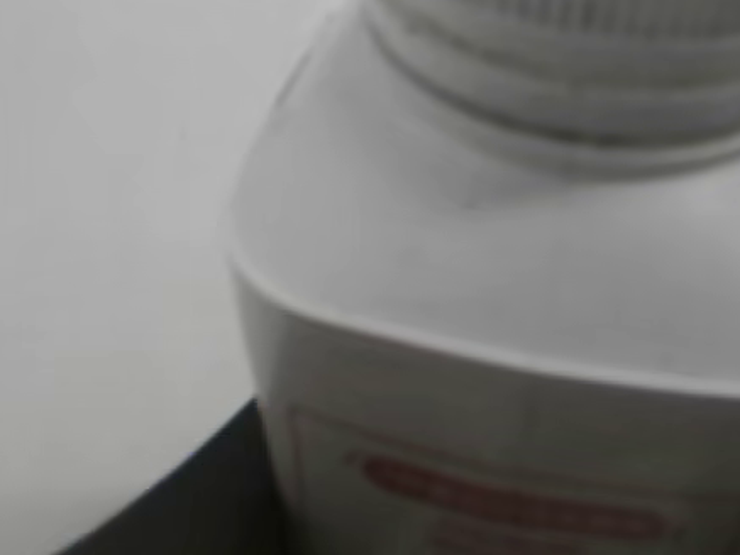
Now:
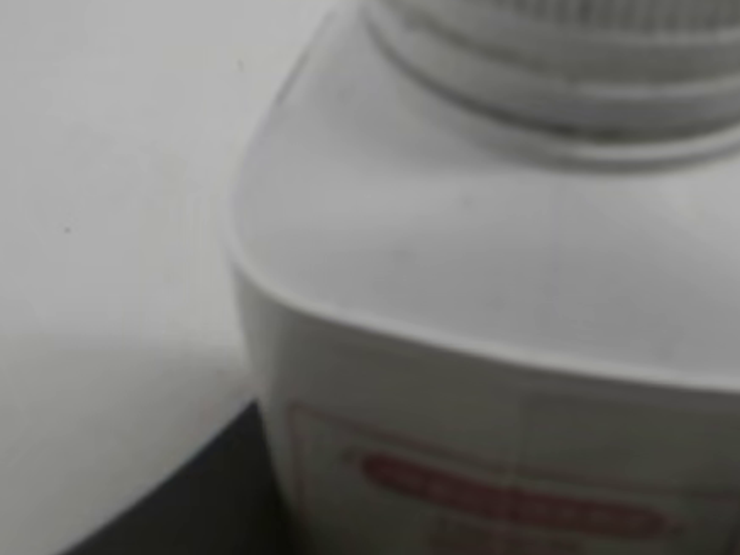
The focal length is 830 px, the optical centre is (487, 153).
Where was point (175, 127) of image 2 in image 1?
[128, 205]
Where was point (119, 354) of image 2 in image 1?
[103, 403]
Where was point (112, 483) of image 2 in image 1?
[111, 505]
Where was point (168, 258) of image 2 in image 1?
[136, 318]
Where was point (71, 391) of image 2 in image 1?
[67, 438]
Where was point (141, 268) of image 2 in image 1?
[113, 329]
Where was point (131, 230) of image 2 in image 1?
[101, 299]
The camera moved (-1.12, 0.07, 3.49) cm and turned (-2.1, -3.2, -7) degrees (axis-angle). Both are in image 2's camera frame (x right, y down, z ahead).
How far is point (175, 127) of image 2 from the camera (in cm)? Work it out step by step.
Match in image 1: (128, 205)
Lens distortion: small
With the camera's turn undone = (128, 205) rotated by (2.1, 3.2, 7) degrees = (180, 133)
Parallax in y = 133 − 127 = 6 px, too small to triangulate
Estimated depth ≈ 20.5 cm
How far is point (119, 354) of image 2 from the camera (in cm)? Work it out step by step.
Match in image 1: (103, 403)
Lens distortion: small
With the camera's turn undone = (103, 403) rotated by (2.1, 3.2, 7) degrees = (136, 321)
Parallax in y = 321 − 354 = -33 px
Pixels from centre = 321 − 153 = 168 px
Depth = (focal length × move down − pixels from centre × move ahead) ÷ parallax = (830 × 0.07 − 168 × 3.49) ÷ (-33) = (58.1 − 586.32) ÷ (-33) = -528.22 ÷ (-33) = 16.0 cm
